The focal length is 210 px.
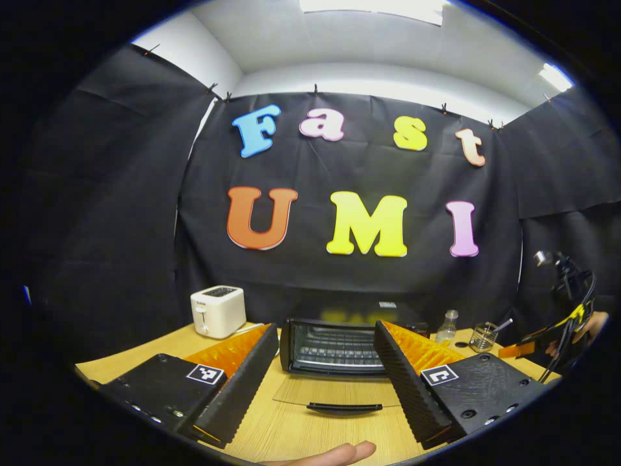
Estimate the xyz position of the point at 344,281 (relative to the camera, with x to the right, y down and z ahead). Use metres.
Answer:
(0.122, 0.199, 0.726)

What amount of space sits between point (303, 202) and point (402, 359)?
0.760 m

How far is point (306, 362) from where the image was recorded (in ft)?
1.318

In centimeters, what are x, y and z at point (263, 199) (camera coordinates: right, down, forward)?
(-19.2, -15.3, 81.7)

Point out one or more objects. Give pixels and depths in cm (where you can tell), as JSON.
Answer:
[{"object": "worktop", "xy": [281, 440]}, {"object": "small bottle", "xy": [447, 327], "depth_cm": 39.4}, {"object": "white toaster", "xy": [218, 311], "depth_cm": 50.2}, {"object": "electric oven", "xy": [336, 345], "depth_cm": 48.2}, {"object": "glass beaker", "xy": [484, 336]}]

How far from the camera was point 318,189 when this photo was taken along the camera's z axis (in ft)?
2.670

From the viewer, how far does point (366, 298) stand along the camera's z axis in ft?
2.325

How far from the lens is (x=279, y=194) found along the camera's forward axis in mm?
810

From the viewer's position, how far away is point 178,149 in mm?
717

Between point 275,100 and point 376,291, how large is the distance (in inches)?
44.63

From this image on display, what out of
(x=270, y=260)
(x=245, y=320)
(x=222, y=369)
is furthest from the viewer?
(x=270, y=260)

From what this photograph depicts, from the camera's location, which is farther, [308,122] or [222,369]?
[308,122]

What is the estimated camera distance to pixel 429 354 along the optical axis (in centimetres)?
7.8

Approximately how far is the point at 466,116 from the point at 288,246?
132.1 cm

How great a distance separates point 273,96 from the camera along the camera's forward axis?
0.868m

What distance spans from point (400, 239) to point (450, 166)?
504 millimetres

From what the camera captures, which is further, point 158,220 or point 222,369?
point 158,220

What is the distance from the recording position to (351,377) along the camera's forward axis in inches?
13.81
